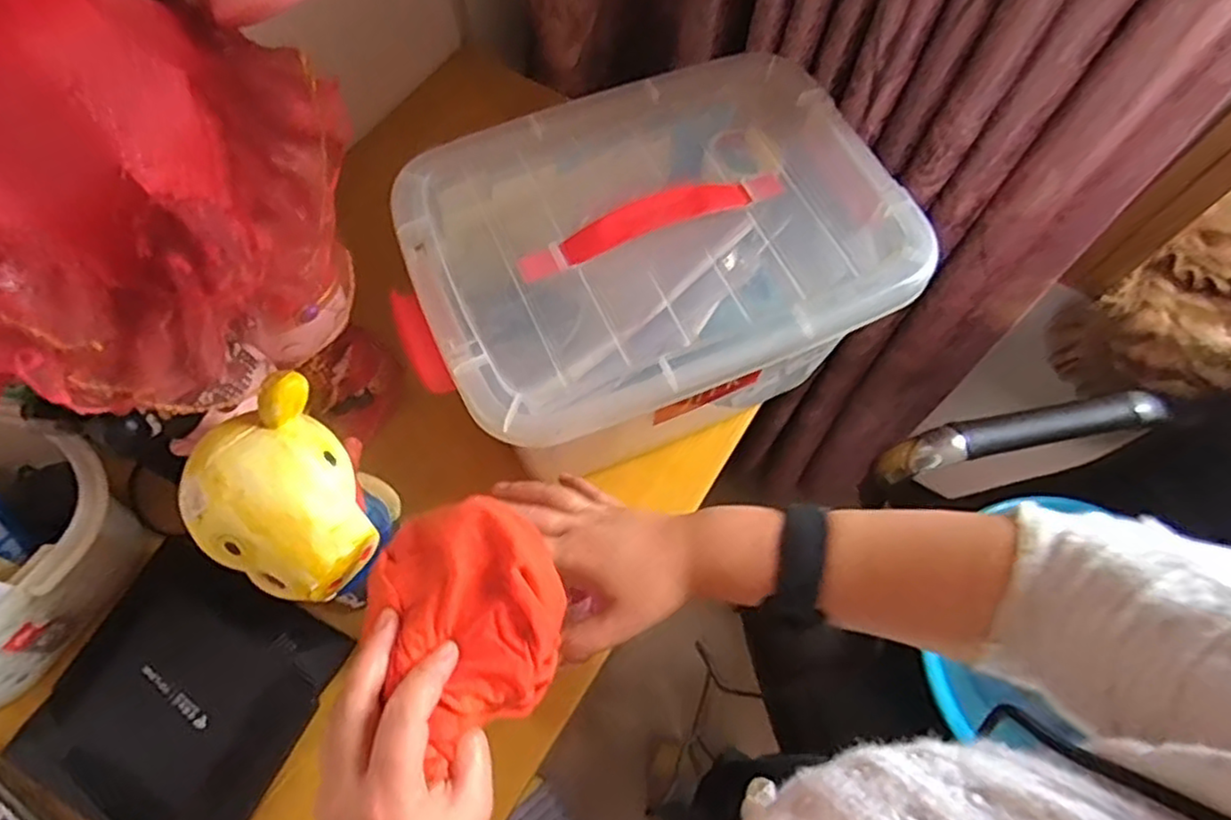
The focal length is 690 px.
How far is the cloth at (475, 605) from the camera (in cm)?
34.7
